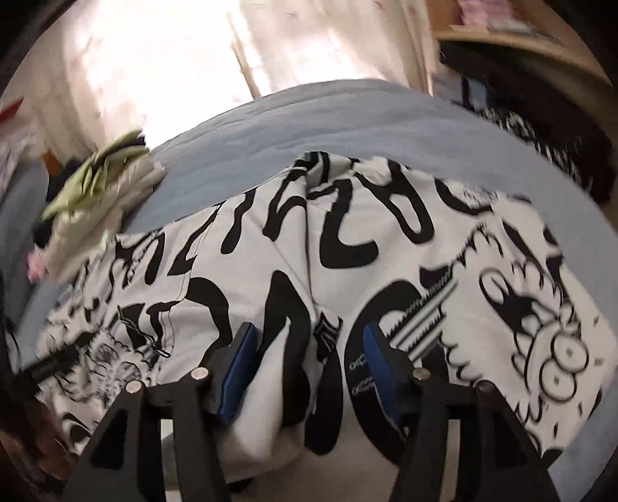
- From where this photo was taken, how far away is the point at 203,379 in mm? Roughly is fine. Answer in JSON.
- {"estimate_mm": 70}
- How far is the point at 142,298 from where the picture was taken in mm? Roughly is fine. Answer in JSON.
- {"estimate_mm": 157}
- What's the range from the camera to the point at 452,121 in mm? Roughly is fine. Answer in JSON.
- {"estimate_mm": 327}
